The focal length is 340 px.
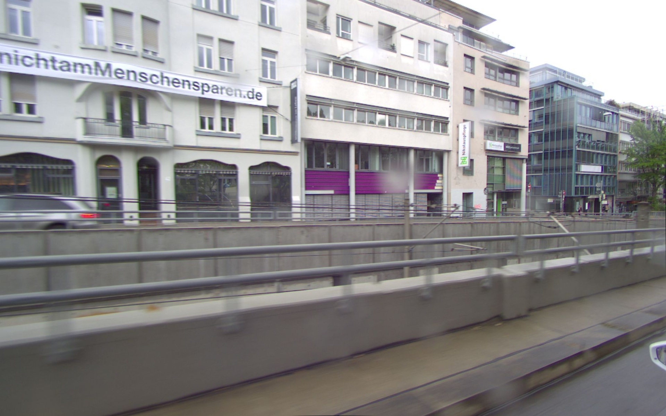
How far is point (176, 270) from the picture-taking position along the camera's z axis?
32.0 ft

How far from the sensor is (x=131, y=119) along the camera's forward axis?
61.4 ft

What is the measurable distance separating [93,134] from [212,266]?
1194 cm

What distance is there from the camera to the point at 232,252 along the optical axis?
34.6ft

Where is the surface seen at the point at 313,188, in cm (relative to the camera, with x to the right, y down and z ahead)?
(-165, -160, 2554)

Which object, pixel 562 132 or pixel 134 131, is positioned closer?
pixel 134 131

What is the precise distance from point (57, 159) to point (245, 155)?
9.55 meters

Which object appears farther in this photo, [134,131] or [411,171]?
[411,171]

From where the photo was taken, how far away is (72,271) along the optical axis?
28.1 ft

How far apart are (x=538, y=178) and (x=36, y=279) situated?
56081mm

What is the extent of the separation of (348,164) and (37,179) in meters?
18.6

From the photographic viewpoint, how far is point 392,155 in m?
36.5

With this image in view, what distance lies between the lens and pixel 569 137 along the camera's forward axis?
46.7 meters

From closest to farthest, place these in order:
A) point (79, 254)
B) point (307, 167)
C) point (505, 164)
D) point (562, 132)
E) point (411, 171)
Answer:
point (79, 254), point (307, 167), point (411, 171), point (505, 164), point (562, 132)

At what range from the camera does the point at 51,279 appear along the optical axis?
837 centimetres

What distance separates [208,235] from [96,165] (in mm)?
11817

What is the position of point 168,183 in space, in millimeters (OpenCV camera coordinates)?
(-9457, -1497, 19357)

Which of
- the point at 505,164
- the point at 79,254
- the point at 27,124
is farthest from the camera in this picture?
the point at 505,164

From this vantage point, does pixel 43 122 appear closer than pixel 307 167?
Yes

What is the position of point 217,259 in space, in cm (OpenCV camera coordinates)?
(-358, 143, 1036)

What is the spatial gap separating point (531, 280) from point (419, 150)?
32132 mm

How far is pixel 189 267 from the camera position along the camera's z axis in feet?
32.7

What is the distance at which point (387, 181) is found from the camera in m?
29.3
